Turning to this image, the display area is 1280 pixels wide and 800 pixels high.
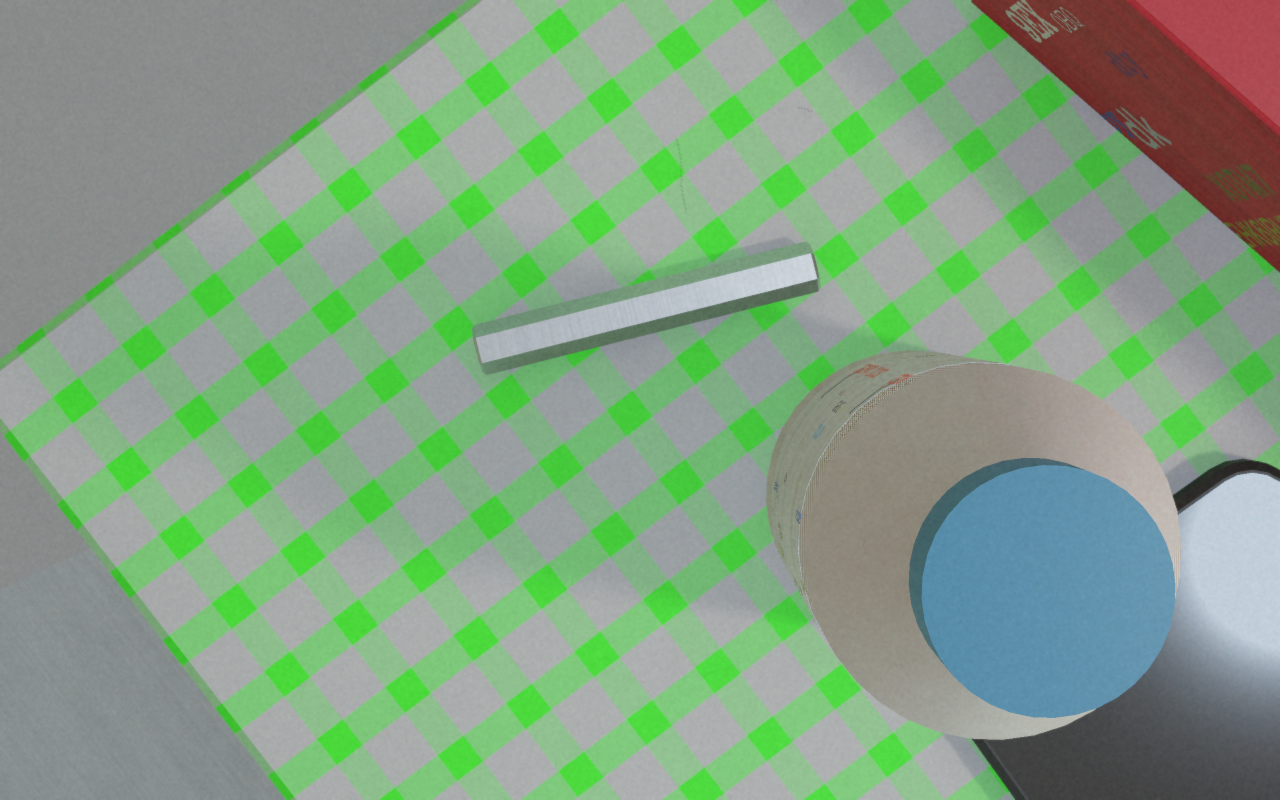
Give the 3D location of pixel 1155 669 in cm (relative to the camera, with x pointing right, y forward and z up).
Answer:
(9.0, 40.6, -4.7)

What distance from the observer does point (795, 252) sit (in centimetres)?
40.4

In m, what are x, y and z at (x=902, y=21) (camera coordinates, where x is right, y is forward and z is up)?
(0.046, 0.409, 0.066)

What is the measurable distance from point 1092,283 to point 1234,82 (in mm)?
83

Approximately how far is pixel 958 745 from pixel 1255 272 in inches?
3.89

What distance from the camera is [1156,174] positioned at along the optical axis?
41.0 centimetres

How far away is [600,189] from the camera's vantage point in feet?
1.345

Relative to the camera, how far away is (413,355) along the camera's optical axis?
0.411 metres

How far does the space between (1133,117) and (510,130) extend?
10.7 centimetres

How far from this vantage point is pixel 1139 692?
40.6cm

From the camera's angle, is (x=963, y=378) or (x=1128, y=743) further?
(x=1128, y=743)

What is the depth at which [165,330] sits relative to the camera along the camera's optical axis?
1.348 feet

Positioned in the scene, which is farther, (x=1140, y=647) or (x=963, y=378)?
(x=963, y=378)

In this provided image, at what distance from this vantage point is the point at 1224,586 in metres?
0.405

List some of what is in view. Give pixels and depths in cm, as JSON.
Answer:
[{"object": "bottle", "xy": [976, 540], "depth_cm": 27.4}]

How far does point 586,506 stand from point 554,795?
52mm

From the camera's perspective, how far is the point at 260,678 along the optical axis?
41.4cm

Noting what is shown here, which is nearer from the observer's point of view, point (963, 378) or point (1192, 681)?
point (963, 378)
